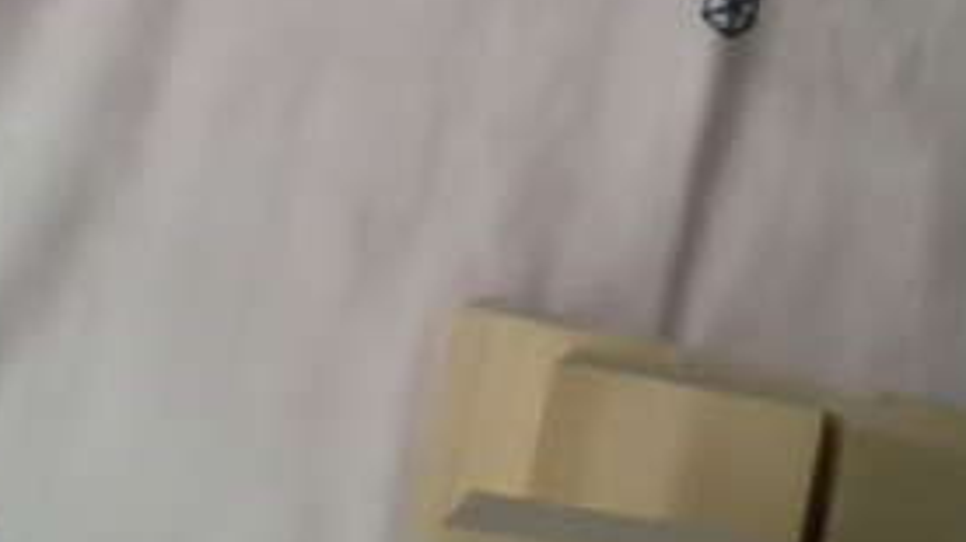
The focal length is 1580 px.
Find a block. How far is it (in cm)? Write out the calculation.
Location: (677, 445)
Opposite edges: (545, 415), (815, 473)
Size in the image = √((815 - 545)² + (473 - 415)²) = 276 px
Real size ≈ 5.8 cm
Distance from the camera = focal length · real size / size in the image = 1580 · 5.8 / 276 = 33.2 cm
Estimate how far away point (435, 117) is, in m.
0.447
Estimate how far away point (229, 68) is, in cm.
44.5
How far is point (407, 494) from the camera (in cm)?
44.4
